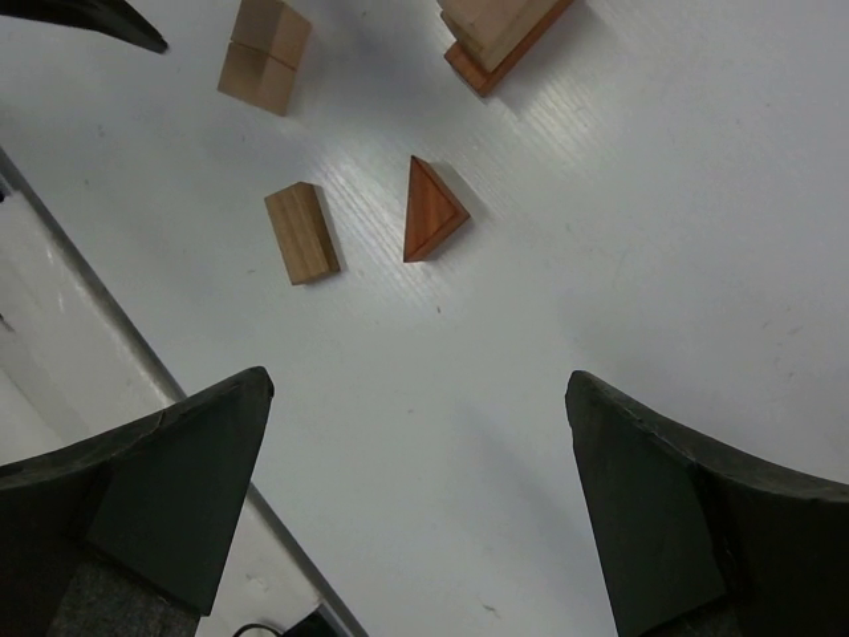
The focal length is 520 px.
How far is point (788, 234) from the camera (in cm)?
25.9
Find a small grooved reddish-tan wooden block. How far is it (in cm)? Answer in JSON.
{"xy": [296, 215], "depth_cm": 32.8}
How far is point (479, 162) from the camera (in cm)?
30.3
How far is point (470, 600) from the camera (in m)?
0.34
